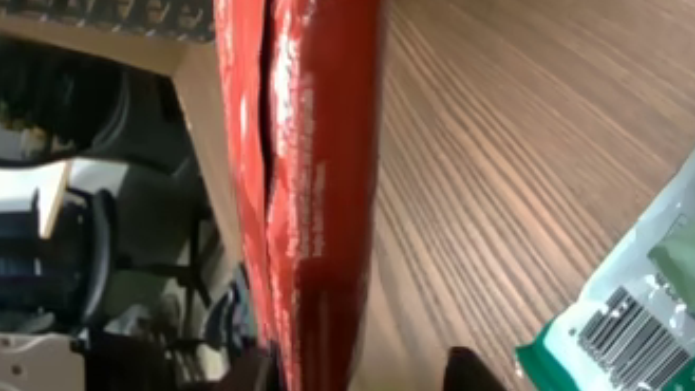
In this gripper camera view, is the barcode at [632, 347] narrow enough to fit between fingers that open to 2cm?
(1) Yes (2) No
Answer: (2)
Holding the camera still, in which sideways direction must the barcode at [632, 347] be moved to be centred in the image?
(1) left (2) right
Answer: (1)
